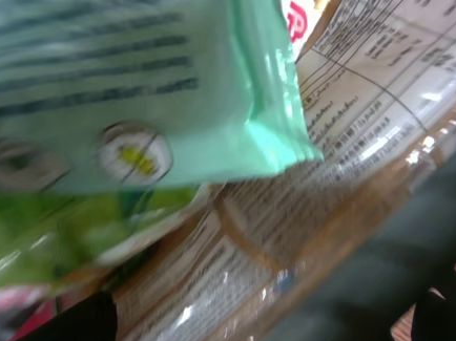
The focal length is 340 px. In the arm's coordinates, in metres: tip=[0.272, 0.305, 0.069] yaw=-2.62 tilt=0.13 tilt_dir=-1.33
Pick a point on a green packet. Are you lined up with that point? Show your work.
Green packet: pixel (18, 263)
Where the gripper would land: (255, 302)
Error right in the picture ≈ -0.057 m
Error up in the picture ≈ 0.019 m
Picture right, in the arm's axes = (cos(yaw), sin(yaw)) = (cos(-2.62), sin(-2.62)) = (-0.867, -0.498)
Picture up, in the arm's axes = (-sin(yaw), cos(yaw)) = (0.498, -0.867)
Move = error right · picture right + error up · picture up = -0.057 · (-0.867, -0.498) + 0.019 · (0.498, -0.867) = (0.059, 0.012) m
Goal = tip + move = (0.272, 0.305) + (0.059, 0.012) = (0.331, 0.317) m
Length of the move = √(0.059² + 0.012²) = 0.060 m
Lined up (within 0.02 m)? 0.060 ≥ 0.02, so no
